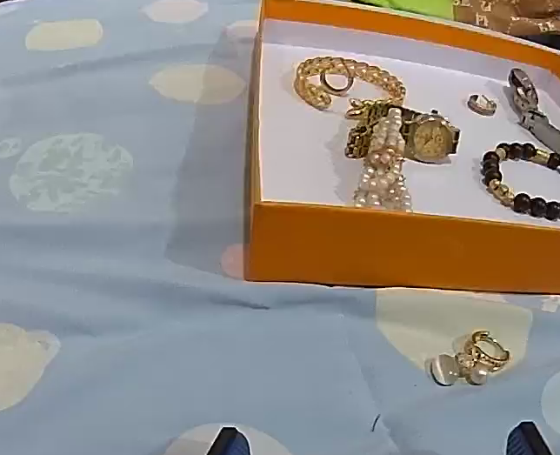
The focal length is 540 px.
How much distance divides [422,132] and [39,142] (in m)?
0.170

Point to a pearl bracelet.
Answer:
(384, 164)

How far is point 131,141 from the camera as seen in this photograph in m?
0.224

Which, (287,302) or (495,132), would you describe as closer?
(287,302)

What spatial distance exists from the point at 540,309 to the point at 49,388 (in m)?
0.164

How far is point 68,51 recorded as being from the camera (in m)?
0.289

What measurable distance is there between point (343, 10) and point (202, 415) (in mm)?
260

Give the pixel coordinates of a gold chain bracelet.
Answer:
[345,82]

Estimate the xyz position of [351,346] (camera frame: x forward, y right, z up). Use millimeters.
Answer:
(155, 21, -35)

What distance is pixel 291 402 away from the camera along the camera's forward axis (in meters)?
0.140

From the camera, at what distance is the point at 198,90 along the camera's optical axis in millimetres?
264

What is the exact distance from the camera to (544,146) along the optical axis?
0.896ft

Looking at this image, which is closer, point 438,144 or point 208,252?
point 208,252

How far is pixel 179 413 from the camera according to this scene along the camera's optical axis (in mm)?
133

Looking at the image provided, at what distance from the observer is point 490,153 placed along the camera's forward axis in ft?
0.790

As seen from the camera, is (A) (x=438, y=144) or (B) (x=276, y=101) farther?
(B) (x=276, y=101)

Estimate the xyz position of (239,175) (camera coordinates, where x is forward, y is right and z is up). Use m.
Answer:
(0.214, -0.016, 0.021)

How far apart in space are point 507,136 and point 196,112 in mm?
165

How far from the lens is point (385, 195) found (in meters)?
0.200

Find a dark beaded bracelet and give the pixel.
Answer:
[541, 182]

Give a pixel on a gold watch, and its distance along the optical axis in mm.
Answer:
(432,136), 234 mm
